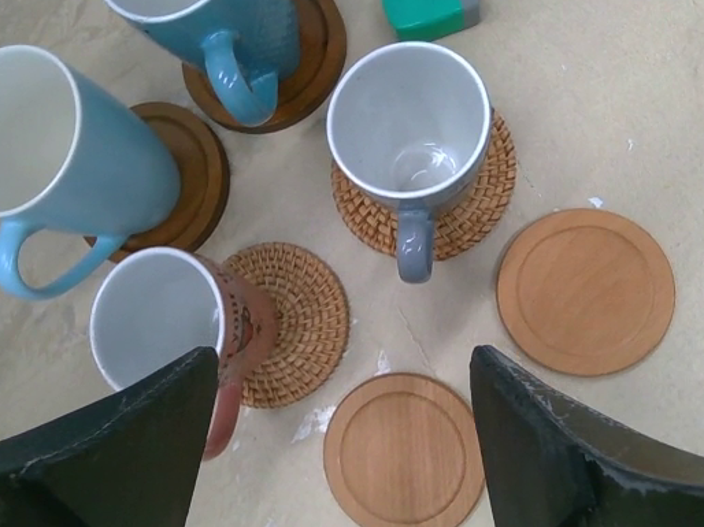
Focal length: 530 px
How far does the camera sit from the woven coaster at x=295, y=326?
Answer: The woven coaster at x=295, y=326 sits about 31.5 cm away.
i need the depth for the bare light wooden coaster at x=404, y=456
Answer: About 28.9 cm from the camera.
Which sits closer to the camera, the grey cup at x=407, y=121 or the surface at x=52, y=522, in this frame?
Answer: The surface at x=52, y=522 is the nearer one.
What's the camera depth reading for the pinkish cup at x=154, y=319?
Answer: That's 27.4 cm.
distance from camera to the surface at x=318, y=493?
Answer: Approximately 30.3 cm.
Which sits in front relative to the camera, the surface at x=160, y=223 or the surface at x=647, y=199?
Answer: The surface at x=647, y=199 is closer to the camera.
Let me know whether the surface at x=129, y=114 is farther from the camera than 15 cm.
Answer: yes
